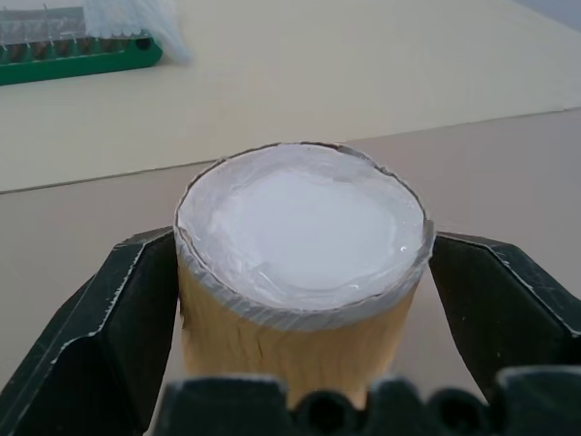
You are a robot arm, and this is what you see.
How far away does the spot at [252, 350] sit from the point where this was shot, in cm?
About 7.5 cm from the camera.
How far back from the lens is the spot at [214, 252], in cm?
Somewhere near 7.9 cm.
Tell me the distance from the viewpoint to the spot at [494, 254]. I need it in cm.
That's 7.4 cm.
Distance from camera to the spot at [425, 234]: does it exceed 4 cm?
Yes
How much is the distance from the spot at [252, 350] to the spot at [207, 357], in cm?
Straight line: 1.5 cm.
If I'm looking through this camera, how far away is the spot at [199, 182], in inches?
Depth: 3.7 in.
